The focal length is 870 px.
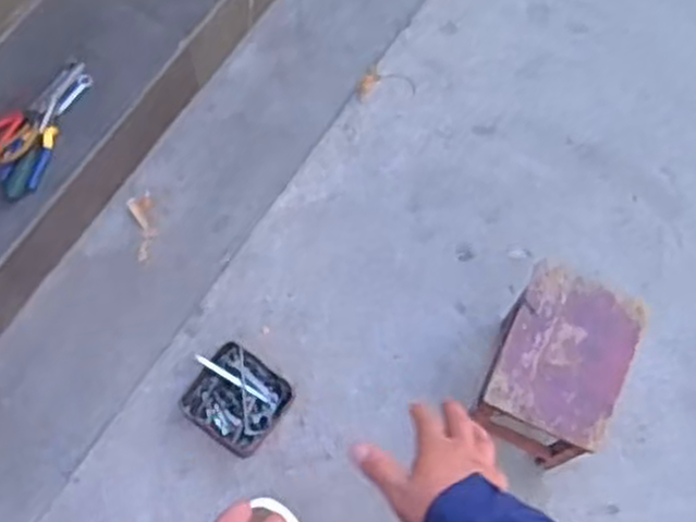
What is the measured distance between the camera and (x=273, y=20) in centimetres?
182.3

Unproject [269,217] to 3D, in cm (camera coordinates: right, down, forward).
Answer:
(-14.8, -8.2, 165.2)

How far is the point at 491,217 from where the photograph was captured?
5.441 feet

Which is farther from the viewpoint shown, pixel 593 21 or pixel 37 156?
pixel 593 21

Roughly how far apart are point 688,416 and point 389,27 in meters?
0.95

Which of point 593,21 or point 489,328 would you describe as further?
point 593,21

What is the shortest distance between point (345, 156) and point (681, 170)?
2.162 ft

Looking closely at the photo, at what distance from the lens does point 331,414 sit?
1524 mm

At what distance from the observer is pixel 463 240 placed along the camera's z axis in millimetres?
1641

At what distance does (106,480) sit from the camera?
1486 millimetres

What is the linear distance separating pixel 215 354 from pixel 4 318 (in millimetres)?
367

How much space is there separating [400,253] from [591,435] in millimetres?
523

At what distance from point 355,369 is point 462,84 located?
62.6cm

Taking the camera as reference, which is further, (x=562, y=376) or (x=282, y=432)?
(x=282, y=432)

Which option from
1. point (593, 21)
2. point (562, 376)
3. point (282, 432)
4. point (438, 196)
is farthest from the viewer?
point (593, 21)

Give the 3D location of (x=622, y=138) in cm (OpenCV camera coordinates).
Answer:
(54.6, -24.2, 175.1)

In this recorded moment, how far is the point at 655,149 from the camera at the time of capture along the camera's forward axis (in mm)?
1748

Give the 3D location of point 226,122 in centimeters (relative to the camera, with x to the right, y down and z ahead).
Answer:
(-23.9, -27.1, 172.7)

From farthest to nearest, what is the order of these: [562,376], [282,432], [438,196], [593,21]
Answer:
[593,21] > [438,196] > [282,432] > [562,376]

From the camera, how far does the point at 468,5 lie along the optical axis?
184.2 centimetres

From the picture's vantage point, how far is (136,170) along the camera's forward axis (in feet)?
5.52

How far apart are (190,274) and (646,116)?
3.171ft

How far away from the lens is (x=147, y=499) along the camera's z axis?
147.4 cm
